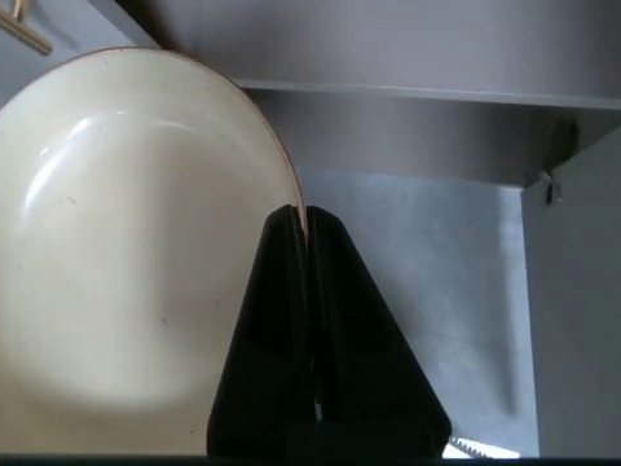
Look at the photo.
- the surface at 540,82 z distance from camera: 374 millimetres
- the surface at 261,31 or the plate at 105,259 in front: the plate at 105,259
- lens-to-surface at 610,281 distance: 388 millimetres
- depth of the surface at 458,187: 770 millimetres
- lens-to-surface at 153,351 distance: 163 millimetres
- the surface at 206,326 camera range: 159 millimetres
